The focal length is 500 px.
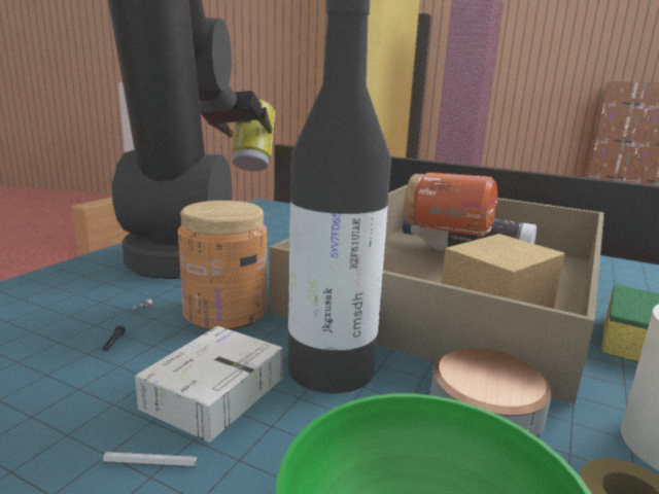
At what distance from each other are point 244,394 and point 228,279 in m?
0.132

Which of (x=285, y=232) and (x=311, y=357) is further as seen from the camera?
(x=285, y=232)

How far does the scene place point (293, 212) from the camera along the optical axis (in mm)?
374

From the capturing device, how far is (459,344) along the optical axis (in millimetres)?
435

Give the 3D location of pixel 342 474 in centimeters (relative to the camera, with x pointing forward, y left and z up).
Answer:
(29.4, -0.8, -13.5)

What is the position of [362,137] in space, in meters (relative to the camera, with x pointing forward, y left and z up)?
(0.346, -0.023, 0.076)

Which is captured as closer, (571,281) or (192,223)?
(192,223)

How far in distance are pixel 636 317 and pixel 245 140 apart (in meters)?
0.750

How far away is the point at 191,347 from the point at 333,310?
0.122 m

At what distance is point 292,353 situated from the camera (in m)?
0.410

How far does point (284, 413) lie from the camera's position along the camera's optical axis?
0.375 meters

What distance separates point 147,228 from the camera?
24.48 inches

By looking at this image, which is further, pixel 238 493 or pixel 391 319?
pixel 391 319

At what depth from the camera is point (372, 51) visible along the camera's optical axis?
97.55 inches

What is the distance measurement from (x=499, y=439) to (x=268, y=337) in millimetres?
248

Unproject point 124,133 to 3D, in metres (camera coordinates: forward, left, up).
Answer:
(2.599, 1.076, 0.596)

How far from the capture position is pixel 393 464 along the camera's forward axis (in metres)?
0.308

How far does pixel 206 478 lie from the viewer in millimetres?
312

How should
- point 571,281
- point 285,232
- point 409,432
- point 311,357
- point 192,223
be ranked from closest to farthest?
point 409,432, point 311,357, point 192,223, point 571,281, point 285,232

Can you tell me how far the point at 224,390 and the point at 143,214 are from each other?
0.328m

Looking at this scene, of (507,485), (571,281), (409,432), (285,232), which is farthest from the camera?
(285,232)

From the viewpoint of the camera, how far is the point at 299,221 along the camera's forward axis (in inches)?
14.53

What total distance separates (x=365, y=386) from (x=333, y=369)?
37 mm
